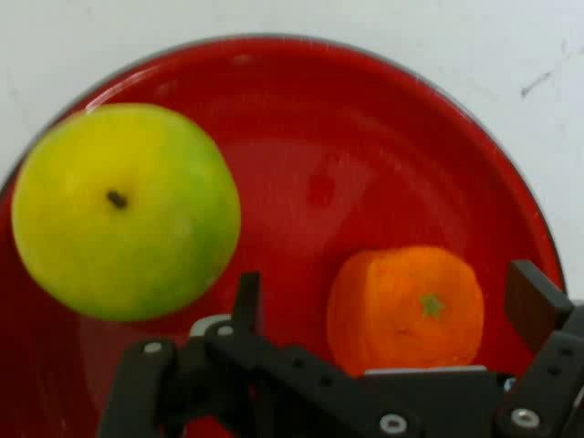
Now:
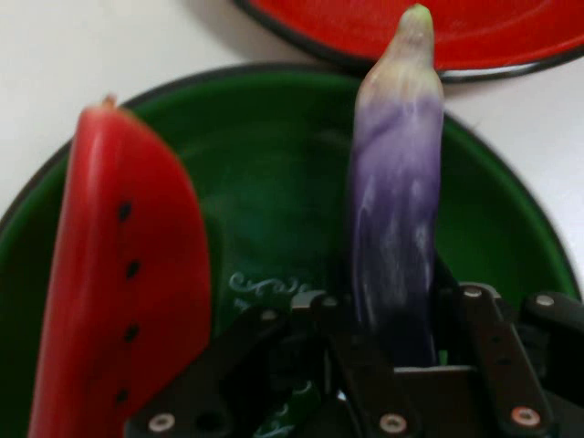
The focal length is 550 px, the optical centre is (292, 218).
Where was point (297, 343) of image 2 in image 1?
moved
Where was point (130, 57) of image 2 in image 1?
out of view
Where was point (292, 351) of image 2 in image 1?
moved
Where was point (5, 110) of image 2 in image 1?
out of view
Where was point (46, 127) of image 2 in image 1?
out of view
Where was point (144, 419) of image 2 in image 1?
on the gripper
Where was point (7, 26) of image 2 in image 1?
out of view
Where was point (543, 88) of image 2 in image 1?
out of view
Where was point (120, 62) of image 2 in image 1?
out of view
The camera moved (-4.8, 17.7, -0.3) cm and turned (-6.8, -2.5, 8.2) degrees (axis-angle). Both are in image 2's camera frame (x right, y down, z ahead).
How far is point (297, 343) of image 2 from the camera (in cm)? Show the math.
In image 1: it moved, so can't triangulate
Depth ≈ 14.2 cm
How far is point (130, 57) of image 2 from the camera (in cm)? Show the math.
In image 1: out of view, so can't triangulate
Depth ≈ 24.3 cm
